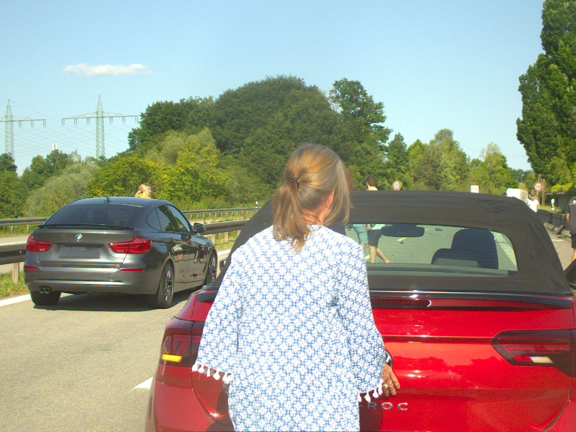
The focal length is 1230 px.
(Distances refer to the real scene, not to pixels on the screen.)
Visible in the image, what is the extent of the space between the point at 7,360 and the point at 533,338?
25.9ft

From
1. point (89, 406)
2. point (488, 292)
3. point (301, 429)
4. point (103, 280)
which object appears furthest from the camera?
point (103, 280)

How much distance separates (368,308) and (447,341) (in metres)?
0.44

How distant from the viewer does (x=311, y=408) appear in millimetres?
3535

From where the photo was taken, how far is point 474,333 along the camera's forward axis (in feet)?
13.4

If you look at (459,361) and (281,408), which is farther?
(459,361)

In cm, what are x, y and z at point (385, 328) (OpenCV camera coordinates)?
(31, 36, 395)

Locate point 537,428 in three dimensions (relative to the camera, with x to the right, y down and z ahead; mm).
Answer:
(807, 683, 4005)

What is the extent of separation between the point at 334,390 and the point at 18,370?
7.36 meters

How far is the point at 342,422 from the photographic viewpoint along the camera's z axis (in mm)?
4045

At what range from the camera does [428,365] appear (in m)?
4.04

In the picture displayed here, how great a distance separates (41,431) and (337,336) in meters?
4.67

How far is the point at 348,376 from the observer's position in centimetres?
368

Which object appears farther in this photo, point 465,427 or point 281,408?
point 465,427

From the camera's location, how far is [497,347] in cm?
399

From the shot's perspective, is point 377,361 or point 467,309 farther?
point 467,309

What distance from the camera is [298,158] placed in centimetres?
364

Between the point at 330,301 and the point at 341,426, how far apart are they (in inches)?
14.2

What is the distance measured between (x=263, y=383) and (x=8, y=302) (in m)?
13.6

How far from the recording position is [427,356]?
4.04m

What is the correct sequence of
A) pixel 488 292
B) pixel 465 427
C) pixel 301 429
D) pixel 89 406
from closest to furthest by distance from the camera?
pixel 301 429, pixel 465 427, pixel 488 292, pixel 89 406

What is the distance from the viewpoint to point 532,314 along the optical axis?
4069mm

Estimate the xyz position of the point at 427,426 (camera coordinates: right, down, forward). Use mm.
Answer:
(454, 684, 4039)
